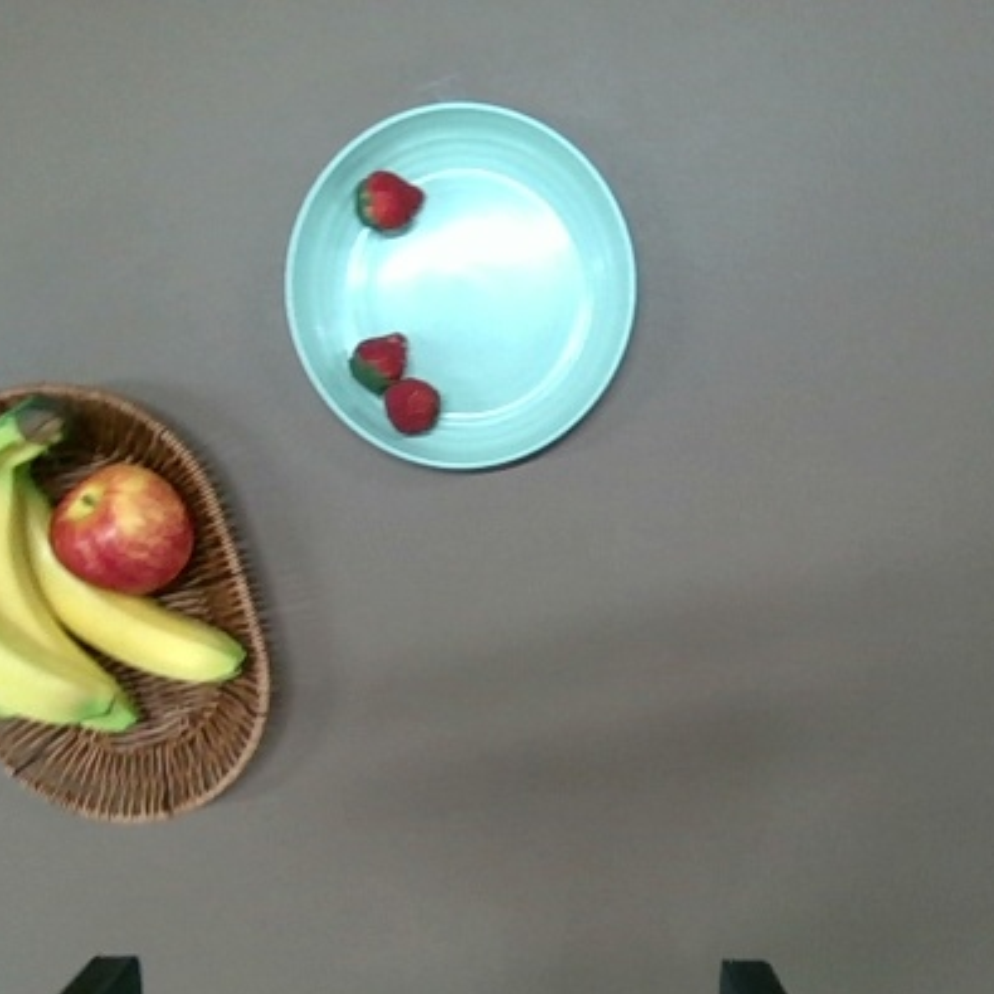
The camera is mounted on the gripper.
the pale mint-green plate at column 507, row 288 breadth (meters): 0.196
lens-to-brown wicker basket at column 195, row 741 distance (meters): 0.630
